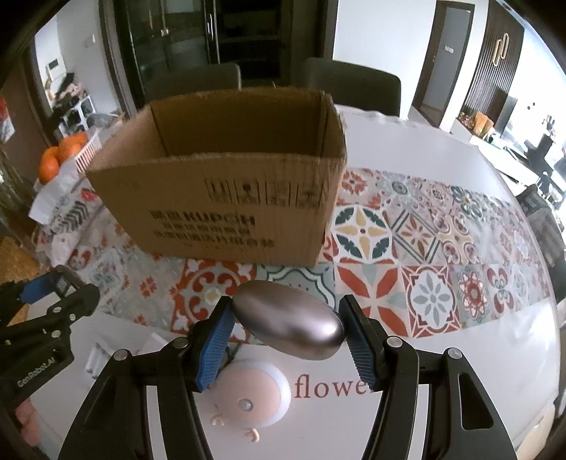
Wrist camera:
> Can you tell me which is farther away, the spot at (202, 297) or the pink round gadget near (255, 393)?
The spot at (202, 297) is further away.
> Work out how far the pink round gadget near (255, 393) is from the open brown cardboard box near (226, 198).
15.9 centimetres
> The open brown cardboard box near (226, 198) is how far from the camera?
Somewhere near 14.9 centimetres.
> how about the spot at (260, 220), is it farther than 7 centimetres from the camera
yes
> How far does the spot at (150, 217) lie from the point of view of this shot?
Around 17.8 centimetres.
